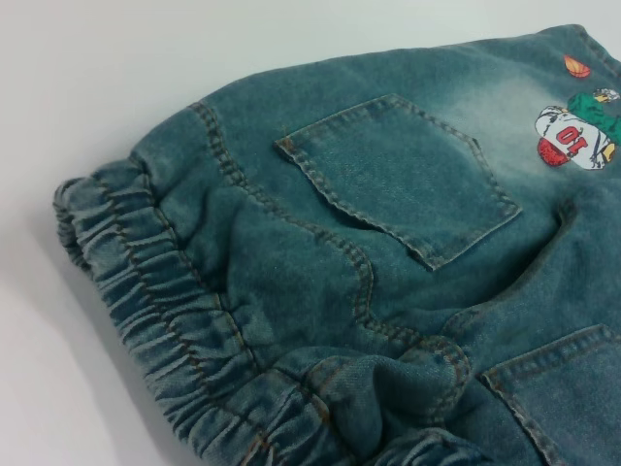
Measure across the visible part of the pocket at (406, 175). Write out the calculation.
Real span ≈ 11.7 cm
Endpoints: (323, 119), (491, 232)
Span in pixels = sqrt((491 - 323)^2 + (232 - 119)^2) = 202 px
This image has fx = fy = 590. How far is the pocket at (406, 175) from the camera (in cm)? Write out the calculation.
Depth = focal length * real span / span in pixels = 590 * 11.7 / 202 = 34.2 cm
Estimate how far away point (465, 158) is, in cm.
38.3
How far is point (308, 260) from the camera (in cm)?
27.3
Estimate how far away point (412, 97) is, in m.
0.401
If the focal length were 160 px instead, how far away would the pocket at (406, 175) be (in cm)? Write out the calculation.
Depth = focal length * real span / span in pixels = 160 * 11.7 / 202 = 9.3 cm
